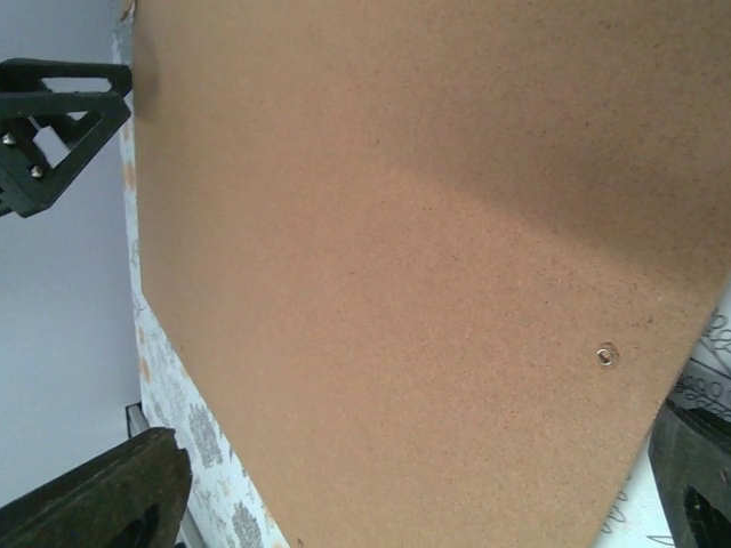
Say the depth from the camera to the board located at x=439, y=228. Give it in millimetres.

~137 millimetres.

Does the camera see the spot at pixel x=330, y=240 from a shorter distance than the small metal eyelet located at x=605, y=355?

Nope.

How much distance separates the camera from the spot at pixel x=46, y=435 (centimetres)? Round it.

~60 centimetres.

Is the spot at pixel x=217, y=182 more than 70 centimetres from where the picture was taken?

Nope.

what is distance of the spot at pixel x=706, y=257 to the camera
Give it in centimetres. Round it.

~8 centimetres.

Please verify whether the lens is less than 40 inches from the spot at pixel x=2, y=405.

Yep.

